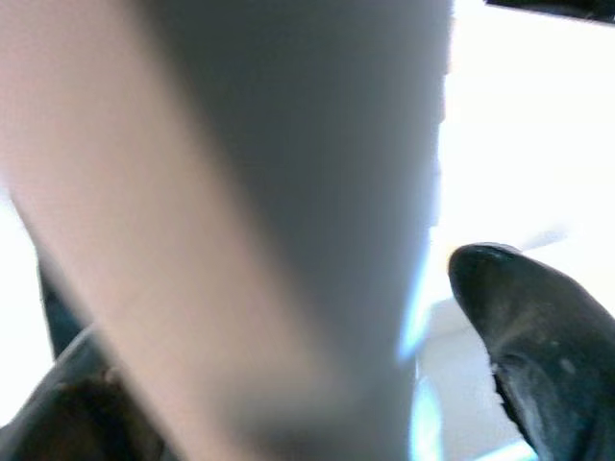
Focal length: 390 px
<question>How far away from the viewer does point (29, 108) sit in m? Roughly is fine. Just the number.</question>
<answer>0.09</answer>
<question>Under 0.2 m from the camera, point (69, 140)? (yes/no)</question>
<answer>yes</answer>
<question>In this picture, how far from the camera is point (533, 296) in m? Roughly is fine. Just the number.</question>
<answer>0.07</answer>
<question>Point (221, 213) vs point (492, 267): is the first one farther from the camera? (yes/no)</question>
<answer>yes</answer>
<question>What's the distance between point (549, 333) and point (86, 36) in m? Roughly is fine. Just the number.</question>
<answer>0.10</answer>
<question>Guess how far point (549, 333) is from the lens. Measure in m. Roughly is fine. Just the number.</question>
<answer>0.06</answer>
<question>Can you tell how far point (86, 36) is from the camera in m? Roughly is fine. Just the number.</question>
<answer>0.08</answer>
